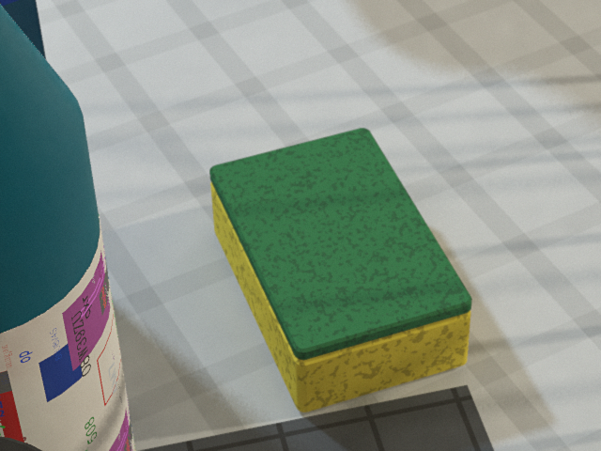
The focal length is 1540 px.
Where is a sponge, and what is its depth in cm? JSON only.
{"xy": [339, 269], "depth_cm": 57.0}
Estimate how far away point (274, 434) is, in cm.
56.1
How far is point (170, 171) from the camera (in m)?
0.67
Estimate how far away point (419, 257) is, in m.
0.57
